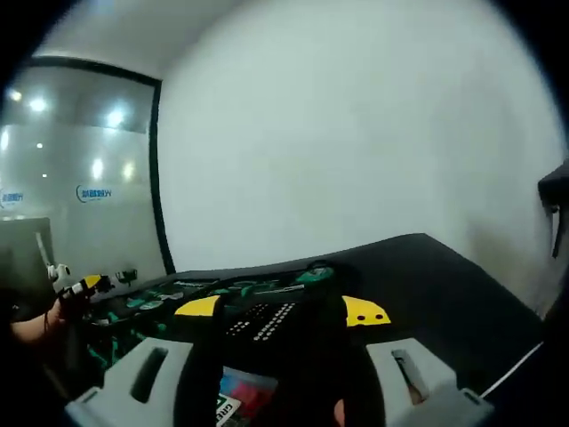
How far does pixel column 247, row 243 sit from pixel column 200, row 215? Give it in mm.
My estimate is 300 mm.

Tell me the distance from the viewpoint to pixel column 154, row 92. Give it in mm.
That's 1051 mm.

Judging by depth only, is pixel column 256, row 213 nearer to the viewer than pixel column 200, row 215?
yes

between pixel column 162, row 221 and pixel column 247, row 243 which is further from camera
Probably pixel column 162, row 221.

which one closer to camera, pixel column 360, row 94 or pixel column 193, row 265?
Pixel column 360, row 94, it seems.

